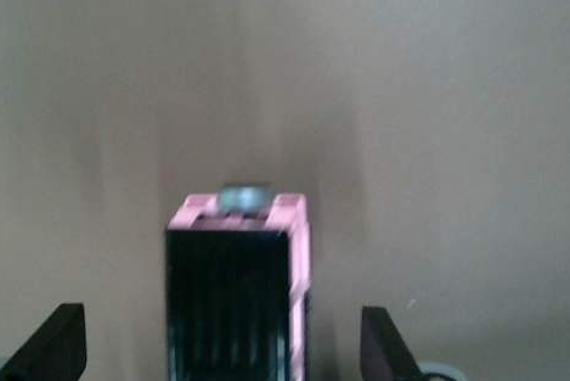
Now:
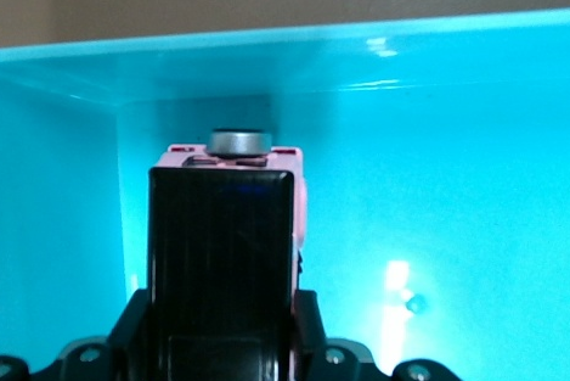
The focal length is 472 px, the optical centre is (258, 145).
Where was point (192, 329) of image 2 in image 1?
moved
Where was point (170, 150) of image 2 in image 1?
moved
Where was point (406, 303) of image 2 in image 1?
out of view
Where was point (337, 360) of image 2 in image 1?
on the gripper
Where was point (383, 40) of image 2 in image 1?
moved
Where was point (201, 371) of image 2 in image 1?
moved
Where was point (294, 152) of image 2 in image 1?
moved
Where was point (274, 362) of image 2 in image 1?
moved
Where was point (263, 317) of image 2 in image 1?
moved
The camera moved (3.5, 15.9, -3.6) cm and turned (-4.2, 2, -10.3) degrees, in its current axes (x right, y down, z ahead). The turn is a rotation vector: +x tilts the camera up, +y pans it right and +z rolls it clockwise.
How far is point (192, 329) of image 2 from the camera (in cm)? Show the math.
Same point in image 1: it moved, so can't triangulate
Depth by eye ≈ 13.9 cm
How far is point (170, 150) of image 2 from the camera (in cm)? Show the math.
Same point in image 1: it moved, so can't triangulate
Depth by eye ≈ 16.3 cm
